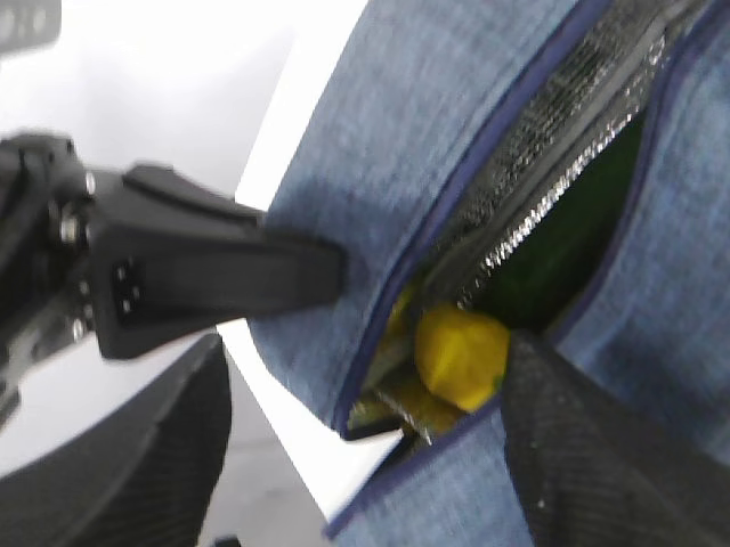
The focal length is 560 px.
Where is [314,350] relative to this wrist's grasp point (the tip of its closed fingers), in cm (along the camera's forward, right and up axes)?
(5.3, -1.5, -0.5)

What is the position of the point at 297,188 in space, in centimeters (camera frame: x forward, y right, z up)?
(15.2, -1.9, 1.8)

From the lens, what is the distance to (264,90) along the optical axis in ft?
2.003

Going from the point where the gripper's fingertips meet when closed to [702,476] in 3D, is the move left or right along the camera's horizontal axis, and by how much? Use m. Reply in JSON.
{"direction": "right", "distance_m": 0.042}

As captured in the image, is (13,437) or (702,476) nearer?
(702,476)

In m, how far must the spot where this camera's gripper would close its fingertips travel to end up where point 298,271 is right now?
0.044

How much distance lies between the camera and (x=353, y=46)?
0.130m

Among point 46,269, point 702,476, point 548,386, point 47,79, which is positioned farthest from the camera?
point 47,79

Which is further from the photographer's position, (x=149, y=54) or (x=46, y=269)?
(x=149, y=54)

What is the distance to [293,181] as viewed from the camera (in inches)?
5.94

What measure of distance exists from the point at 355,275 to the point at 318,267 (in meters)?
0.010

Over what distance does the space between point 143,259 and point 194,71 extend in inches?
18.50

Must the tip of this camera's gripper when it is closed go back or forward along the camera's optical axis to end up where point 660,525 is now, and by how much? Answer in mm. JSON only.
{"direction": "back", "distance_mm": 62}

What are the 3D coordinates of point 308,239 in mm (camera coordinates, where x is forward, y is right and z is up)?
(157, -17, 4)

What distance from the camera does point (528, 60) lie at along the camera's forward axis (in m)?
0.112

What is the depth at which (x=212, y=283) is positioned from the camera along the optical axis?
15.9 centimetres

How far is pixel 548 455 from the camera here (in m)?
0.093

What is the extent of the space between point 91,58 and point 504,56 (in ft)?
1.713

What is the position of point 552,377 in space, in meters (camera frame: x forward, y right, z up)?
(0.095, 0.031, -0.021)

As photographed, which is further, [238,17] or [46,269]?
[238,17]

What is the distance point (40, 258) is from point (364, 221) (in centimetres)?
8.3

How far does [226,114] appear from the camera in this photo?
0.608 m

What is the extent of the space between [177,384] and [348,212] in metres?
0.068

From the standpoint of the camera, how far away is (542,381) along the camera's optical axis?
0.315 feet

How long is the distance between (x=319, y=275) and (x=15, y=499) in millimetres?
99

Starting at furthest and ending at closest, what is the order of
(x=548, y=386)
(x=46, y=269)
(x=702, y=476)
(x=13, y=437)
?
(x=13, y=437) → (x=46, y=269) → (x=548, y=386) → (x=702, y=476)

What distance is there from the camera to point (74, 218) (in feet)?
0.489
